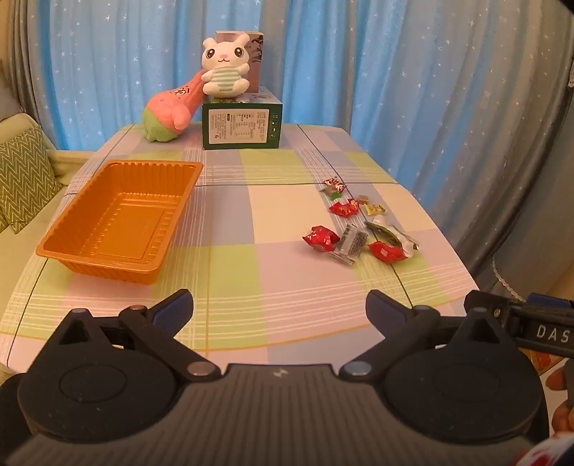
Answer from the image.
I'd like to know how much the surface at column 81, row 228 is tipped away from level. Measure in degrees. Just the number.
76
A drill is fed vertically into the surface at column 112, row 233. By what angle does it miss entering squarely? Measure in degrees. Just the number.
1
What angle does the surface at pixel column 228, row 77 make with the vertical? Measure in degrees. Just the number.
27
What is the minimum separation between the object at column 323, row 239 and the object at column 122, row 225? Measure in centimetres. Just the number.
19
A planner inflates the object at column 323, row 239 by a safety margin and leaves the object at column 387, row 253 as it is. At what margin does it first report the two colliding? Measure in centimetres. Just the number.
5
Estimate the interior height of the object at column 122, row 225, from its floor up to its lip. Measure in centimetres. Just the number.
7
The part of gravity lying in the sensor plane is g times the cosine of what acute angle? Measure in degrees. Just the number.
42
